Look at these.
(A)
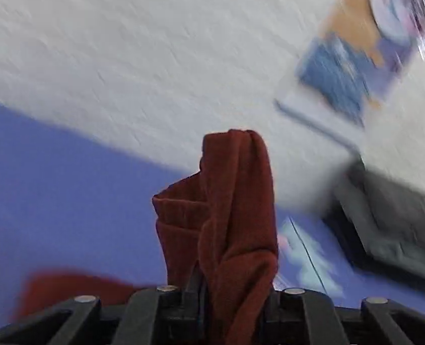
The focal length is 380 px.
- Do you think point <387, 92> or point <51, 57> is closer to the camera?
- point <51, 57>
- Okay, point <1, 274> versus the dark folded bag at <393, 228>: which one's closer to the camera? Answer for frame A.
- point <1, 274>
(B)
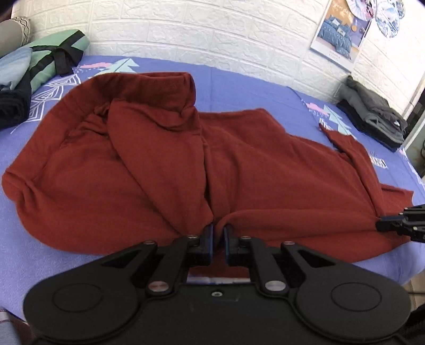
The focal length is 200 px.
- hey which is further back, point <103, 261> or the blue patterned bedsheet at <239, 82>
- the blue patterned bedsheet at <239, 82>
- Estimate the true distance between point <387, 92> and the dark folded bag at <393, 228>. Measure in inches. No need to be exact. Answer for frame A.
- ~10 inches
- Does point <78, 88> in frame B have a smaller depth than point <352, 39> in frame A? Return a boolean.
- true
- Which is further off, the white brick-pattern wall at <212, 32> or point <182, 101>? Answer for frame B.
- the white brick-pattern wall at <212, 32>
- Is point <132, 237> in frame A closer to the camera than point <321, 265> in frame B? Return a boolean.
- false
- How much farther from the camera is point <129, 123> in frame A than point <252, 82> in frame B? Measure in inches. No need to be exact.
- 5 inches
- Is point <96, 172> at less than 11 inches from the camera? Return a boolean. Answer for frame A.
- false
